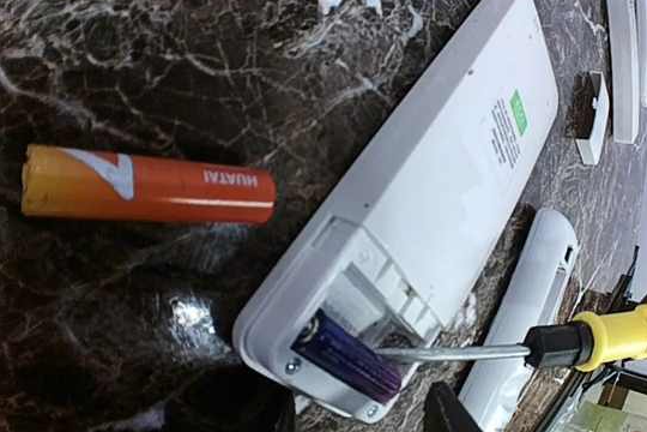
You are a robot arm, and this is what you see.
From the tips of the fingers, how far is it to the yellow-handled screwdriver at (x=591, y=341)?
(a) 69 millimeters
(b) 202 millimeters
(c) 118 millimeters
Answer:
(a) 69 millimeters
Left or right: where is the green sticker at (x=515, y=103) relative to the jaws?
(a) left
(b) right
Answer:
(b) right
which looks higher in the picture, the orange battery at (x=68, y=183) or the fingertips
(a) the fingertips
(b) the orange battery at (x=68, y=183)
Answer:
(b) the orange battery at (x=68, y=183)
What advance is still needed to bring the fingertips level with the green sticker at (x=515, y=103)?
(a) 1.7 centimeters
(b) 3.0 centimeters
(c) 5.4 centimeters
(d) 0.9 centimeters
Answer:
(c) 5.4 centimeters
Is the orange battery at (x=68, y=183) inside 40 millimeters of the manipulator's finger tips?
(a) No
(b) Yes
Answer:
(a) No
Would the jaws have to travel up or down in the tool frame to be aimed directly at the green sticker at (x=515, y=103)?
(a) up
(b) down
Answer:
(a) up
